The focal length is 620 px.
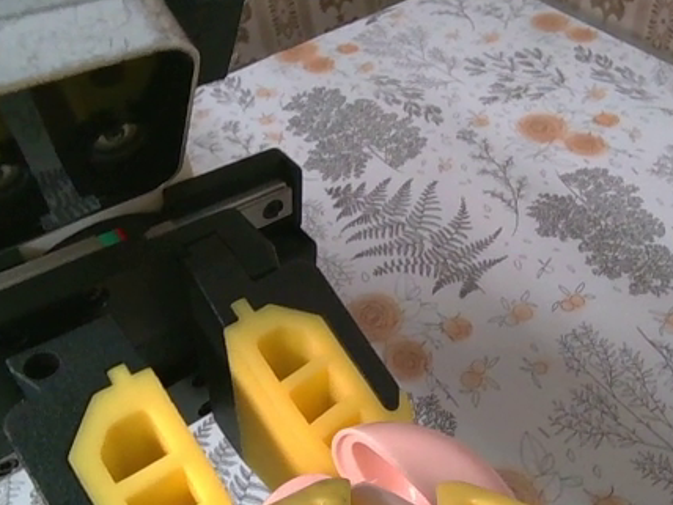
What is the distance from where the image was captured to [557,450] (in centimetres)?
32.6

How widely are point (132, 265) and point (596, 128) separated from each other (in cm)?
47.0

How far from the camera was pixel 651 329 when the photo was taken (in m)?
0.367

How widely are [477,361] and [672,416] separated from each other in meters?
0.115

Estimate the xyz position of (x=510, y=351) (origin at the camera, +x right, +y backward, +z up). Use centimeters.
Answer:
(10.8, -37.3, -6.2)

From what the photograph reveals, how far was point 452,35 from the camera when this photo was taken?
0.643 metres

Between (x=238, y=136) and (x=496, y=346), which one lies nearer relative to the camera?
(x=496, y=346)

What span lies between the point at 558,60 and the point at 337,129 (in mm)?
227

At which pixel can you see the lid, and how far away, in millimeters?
(422, 464), 101 millimeters

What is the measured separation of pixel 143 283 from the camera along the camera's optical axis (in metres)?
0.135

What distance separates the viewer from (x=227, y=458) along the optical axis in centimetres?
35.7

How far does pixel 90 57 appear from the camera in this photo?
7.8 cm

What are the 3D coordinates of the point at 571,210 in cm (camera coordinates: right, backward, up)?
(17.6, -44.7, 3.2)

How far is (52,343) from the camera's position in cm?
11.9

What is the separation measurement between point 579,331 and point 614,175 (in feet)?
0.510

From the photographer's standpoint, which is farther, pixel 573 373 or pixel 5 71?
pixel 573 373

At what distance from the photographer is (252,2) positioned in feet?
2.299

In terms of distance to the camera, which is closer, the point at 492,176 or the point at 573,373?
the point at 573,373
